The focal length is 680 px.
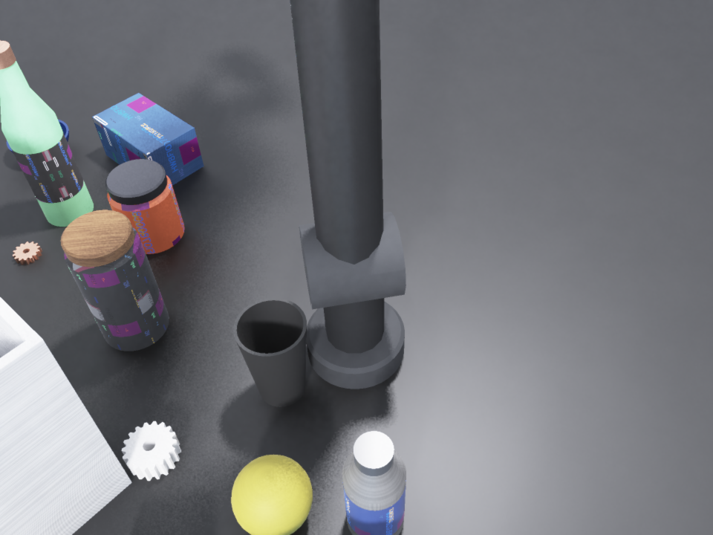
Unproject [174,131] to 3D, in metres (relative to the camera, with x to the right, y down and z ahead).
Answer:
(-0.237, -0.177, 0.880)

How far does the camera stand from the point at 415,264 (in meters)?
0.796

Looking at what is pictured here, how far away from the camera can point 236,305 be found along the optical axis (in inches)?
30.02

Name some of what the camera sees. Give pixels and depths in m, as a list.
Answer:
- bottle [374, 487]: 0.508 m

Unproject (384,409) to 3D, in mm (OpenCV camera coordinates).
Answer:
(27, 140, 667)

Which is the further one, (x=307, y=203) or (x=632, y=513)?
(x=307, y=203)

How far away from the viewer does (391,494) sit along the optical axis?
514 mm

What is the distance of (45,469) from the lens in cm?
52.6

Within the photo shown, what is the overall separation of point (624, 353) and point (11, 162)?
837mm

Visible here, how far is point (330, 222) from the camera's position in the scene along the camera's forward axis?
0.549 meters

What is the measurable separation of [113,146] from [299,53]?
1.776 feet

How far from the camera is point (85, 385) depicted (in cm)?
69.7

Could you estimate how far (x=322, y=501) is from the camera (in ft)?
1.988

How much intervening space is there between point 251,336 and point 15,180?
0.495 meters

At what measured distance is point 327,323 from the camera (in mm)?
659

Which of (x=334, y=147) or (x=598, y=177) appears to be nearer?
(x=334, y=147)

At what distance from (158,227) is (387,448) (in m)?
0.424

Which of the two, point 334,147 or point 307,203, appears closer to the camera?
point 334,147
